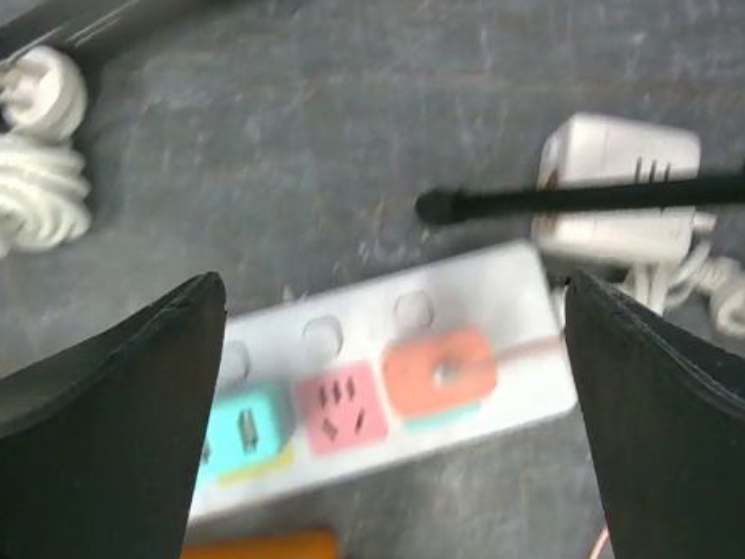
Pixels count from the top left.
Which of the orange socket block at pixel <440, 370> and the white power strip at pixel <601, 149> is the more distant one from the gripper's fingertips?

the white power strip

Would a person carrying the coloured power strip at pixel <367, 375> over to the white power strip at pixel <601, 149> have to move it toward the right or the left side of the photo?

right

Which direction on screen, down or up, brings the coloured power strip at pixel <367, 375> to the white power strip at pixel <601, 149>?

up

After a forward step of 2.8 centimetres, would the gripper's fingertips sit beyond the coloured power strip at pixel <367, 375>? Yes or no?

no

